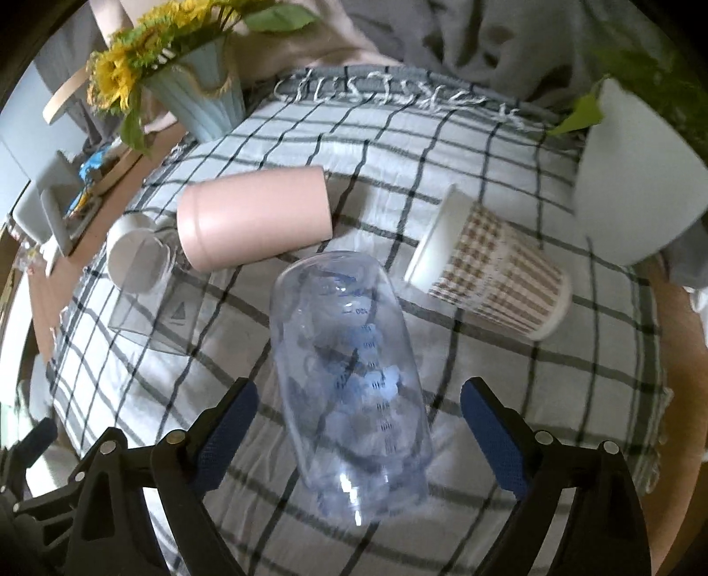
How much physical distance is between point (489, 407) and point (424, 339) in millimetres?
89

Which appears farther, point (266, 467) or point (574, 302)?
point (574, 302)

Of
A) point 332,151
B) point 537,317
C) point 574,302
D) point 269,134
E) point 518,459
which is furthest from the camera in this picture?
point 269,134

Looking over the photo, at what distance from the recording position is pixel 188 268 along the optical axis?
0.219m

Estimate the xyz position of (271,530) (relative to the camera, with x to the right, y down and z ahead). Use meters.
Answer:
(-0.057, 0.148, 0.127)

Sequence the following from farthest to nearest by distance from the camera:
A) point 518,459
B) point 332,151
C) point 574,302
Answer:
point 332,151
point 574,302
point 518,459

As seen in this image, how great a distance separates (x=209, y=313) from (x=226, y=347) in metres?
0.037

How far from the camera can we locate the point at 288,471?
0.477ft

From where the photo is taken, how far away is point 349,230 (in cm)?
21.5

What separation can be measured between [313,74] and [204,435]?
465 mm

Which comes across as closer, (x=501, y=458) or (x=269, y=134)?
(x=501, y=458)

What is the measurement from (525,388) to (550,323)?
5.0 cm

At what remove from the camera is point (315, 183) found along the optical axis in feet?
0.550

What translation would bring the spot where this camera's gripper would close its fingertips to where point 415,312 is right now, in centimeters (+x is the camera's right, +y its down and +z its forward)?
(3.7, -3.1, 5.2)

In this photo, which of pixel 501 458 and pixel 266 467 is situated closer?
pixel 501 458

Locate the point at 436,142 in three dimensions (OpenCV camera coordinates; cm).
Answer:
(8.8, -18.1, 25.8)

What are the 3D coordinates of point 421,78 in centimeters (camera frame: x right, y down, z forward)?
(8.5, -30.6, 26.9)

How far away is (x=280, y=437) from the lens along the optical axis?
0.508 feet

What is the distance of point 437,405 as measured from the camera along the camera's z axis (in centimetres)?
15.4

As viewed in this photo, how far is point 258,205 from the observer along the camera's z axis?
6.40 inches

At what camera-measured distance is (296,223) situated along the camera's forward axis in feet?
0.573

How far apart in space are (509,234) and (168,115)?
29.90 inches

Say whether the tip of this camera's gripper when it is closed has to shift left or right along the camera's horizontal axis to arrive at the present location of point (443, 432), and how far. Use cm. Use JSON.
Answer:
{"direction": "right", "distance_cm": 5.1}

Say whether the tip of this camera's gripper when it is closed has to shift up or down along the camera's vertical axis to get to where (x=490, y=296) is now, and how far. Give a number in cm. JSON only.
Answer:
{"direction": "up", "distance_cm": 4.1}

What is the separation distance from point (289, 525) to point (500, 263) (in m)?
0.201

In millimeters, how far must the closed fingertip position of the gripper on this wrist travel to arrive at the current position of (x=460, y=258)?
79

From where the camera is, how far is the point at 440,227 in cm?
12.9
